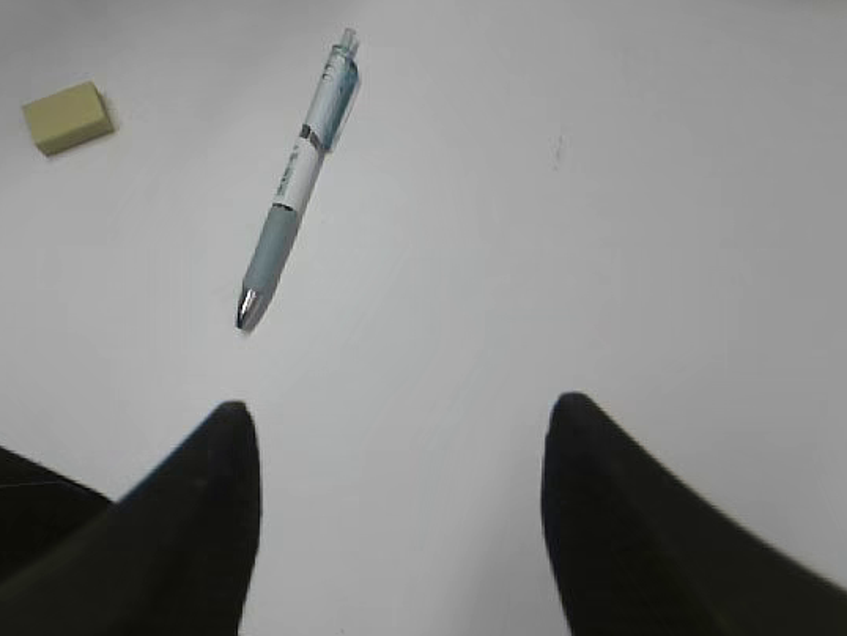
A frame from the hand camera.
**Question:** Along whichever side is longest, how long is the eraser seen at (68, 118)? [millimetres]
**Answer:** 32 millimetres

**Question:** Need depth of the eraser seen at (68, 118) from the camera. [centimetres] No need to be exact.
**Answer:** 33 centimetres

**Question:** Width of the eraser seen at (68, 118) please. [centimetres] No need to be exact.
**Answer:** 2 centimetres

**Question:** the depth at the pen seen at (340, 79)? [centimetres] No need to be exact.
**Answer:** 34 centimetres

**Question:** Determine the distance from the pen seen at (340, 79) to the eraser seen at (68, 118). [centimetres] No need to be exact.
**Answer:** 12 centimetres

